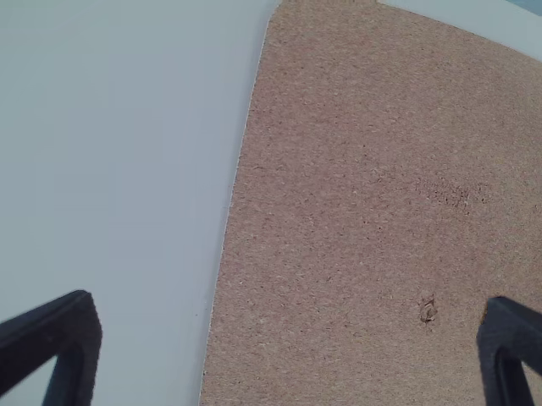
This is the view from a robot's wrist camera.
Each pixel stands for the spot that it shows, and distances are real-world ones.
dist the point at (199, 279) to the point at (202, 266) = 0.007 m.
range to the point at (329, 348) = 0.247 m.
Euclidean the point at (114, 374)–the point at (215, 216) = 0.109 m.
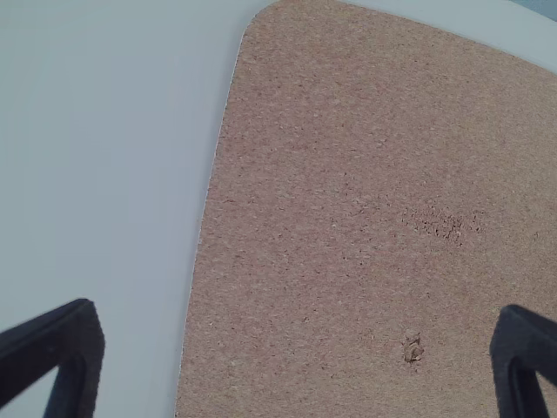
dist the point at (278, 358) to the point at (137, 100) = 0.154 m.
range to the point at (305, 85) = 0.247 m.
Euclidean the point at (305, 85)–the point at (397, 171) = 0.067 m.
